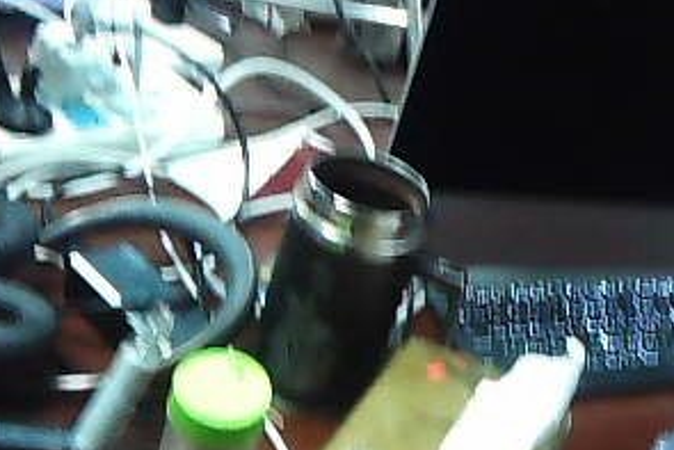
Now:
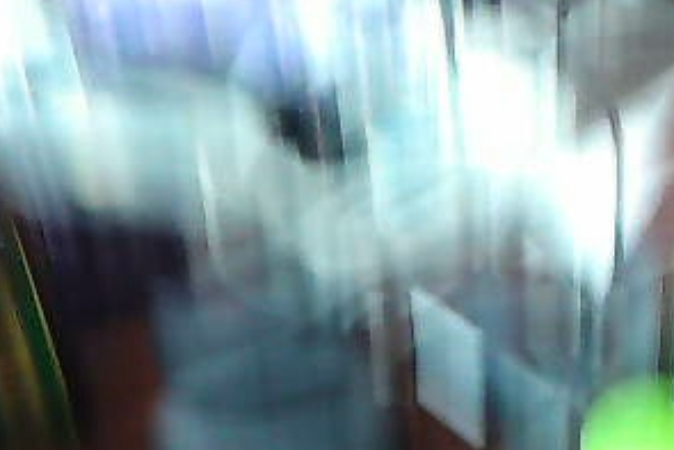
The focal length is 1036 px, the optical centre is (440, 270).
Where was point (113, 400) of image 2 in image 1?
out of view
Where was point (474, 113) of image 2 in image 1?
[151, 89]
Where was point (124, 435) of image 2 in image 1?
out of view
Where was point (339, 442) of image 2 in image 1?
[12, 333]
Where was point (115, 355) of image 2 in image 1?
out of view
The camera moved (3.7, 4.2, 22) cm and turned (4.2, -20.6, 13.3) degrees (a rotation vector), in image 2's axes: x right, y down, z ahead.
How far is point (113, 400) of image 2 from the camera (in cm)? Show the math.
Match in image 1: out of view, so can't triangulate
Depth ≈ 51.3 cm
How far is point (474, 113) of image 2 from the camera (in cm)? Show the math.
Match in image 1: (151, 89)
Lens distortion: small
Without the rotation = (151, 89) rotated by (-4.2, 20.6, -13.3) degrees = (505, 198)
Shift in y = 198 - 113 = 85 px
Pixels from centre = 198 - 270 = -72 px
Depth = (focal length × move down - pixels from centre × move ahead) / shift = (1036 × 4.2 - (-72) × 22) / 85 = (4351.2 - (-1584)) / 85 = 5935.2 / 85 = 69.8 cm
